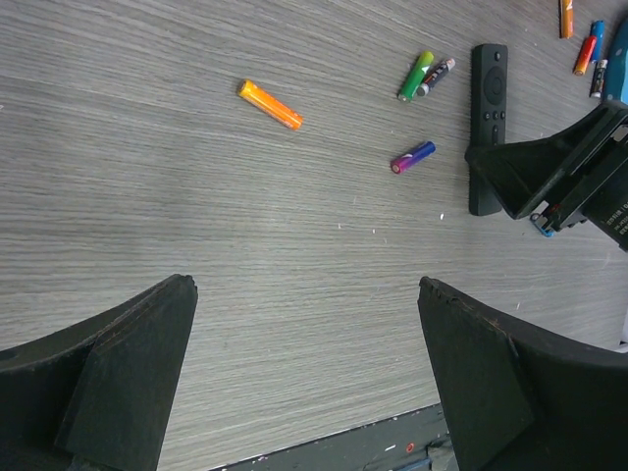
From where the camera is, is the spot at pixel x=407, y=235 the more distant one compared to the spot at pixel x=57, y=394? Return a boolean. -> true
distance camera the spot at pixel x=199, y=421 -> approximately 9.9 in
Depth to the spot at pixel x=479, y=130, please. -> approximately 13.3 in
What distance is the spot at pixel x=412, y=178 from the camera at? -> approximately 12.5 in
Tell me if the spot at pixel x=445, y=246 is beyond 22 in from the camera. Return a boolean. -> false
How far is the spot at pixel x=479, y=130 from the spot at pixel x=407, y=235? -> approximately 4.5 in
